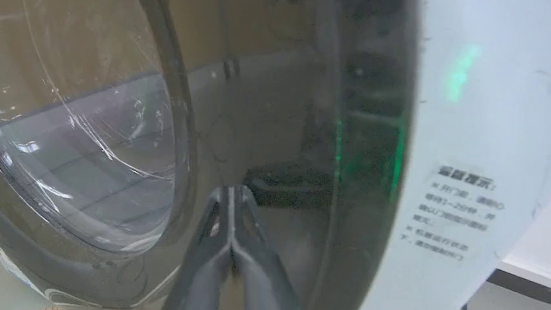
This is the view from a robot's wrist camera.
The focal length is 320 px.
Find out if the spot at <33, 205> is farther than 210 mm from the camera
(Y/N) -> Y
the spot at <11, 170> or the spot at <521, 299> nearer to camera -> The spot at <11, 170>
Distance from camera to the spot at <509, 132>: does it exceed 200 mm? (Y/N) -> N
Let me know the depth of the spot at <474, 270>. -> 162 mm
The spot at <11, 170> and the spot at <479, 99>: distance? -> 395 mm
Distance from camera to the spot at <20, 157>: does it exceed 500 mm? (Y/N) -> N
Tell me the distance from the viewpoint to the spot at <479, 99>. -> 132 mm
